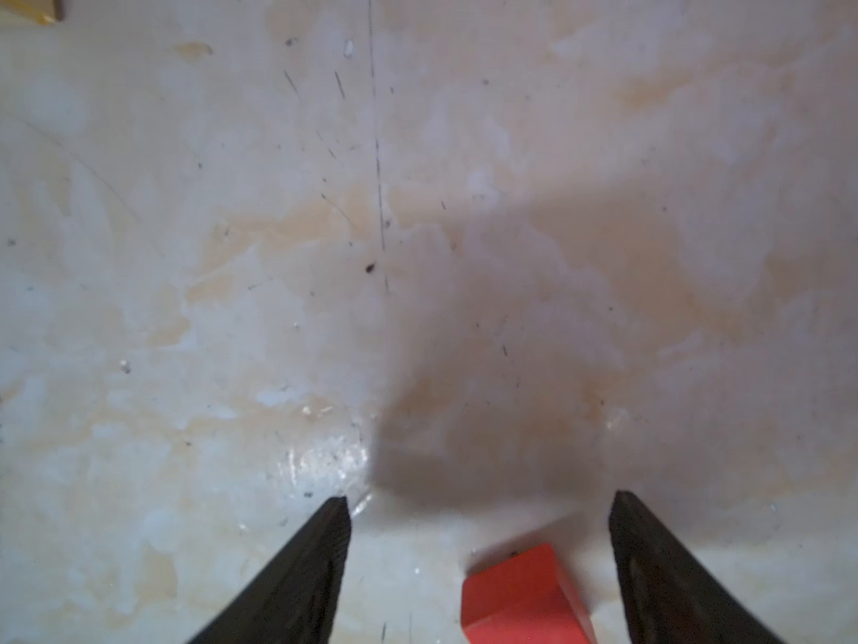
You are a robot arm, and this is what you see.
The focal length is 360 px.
**Identify whether the small red block at x=524, y=597 is left or right of the gripper in the image.**
Easy: right.

**vertical offset of the small red block at x=524, y=597 from the tool axis in the gripper's frame?**
Around 2.2 centimeters down, I think.

